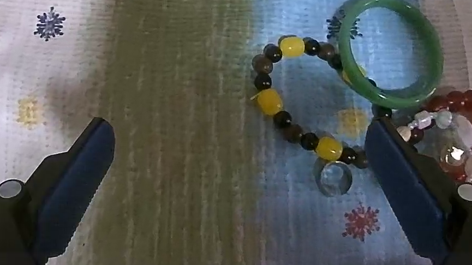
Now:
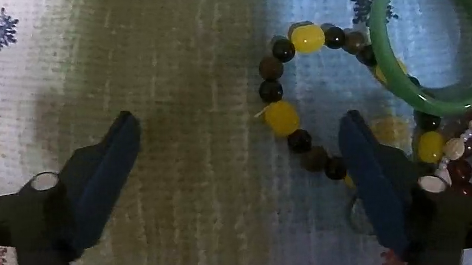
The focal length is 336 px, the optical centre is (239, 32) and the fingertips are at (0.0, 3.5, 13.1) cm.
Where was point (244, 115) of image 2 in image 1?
[242, 98]
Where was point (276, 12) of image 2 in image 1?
[270, 26]
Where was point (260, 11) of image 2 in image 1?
[257, 25]
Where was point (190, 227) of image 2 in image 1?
[196, 181]
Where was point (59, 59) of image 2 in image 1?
[103, 49]
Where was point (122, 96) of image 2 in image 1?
[152, 78]
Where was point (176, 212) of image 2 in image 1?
[186, 170]
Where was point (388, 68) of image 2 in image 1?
[351, 72]
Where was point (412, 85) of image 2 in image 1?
[370, 86]
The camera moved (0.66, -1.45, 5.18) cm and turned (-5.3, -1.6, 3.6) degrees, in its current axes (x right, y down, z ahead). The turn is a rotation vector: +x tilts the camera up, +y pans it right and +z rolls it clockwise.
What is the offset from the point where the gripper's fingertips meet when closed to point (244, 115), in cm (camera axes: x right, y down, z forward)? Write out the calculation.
In image 1: (242, 98)
Lens distortion: small
With the camera's turn undone = (242, 98) rotated by (5.3, 1.6, -3.6) degrees = (254, 66)
Parallax in y = 66 - 115 = -49 px
Pixels from centre = 66 - 32 = 34 px
Depth = (focal length * move down - pixels from centre * move ahead) / parallax = (336 * (-1.45) - 34 * 5.18) / (-49) = (-487.2 - 176.12) / (-49) = -663.32 / (-49) = 13.5 cm
Right of the camera = (x - centre x) * depth / focal length = (244 - 239) * 13.5 / 336 = 0.2 cm
Down from the camera = (y - centre y) * depth / focal length = (115 - 32) * 13.5 / 336 = 3.3 cm
Offset = (right, down, depth) - fingertips = (0.2, 3.3, 13.5) - (0.0, 3.5, 13.1) = (0.2, -0.2, 0.4) cm
Between the fingers? yes
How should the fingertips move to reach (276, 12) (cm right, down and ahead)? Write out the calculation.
In image 1: (270, 26)
Lens distortion: small
With the camera's turn undone = (270, 26) rotated by (5.3, 1.6, -3.6) degrees = (278, -8)
Parallax in y = -8 - 12 = -20 px
Pixels from centre = -8 - 32 = -40 px
Depth = (focal length * move down - pixels from centre * move ahead) / parallax = (336 * (-1.45) - (-40) * 5.18) / (-20) = (-487.2 - (-207.2)) / (-20) = -280 / (-20) = 14.0 cm
Right of the camera = (x - centre x) * depth / focal length = (276 - 239) * 14.0 / 336 = 1.5 cm
Down from the camera = (y - centre y) * depth / focal length = (12 - 32) * 14.0 / 336 = -0.8 cm
Offset = (right, down, depth) - fingertips = (1.5, -0.8, 14.0) - (0.0, 3.5, 13.1) = (1.5, -4.3, 0.9) cm
Between the fingers? no
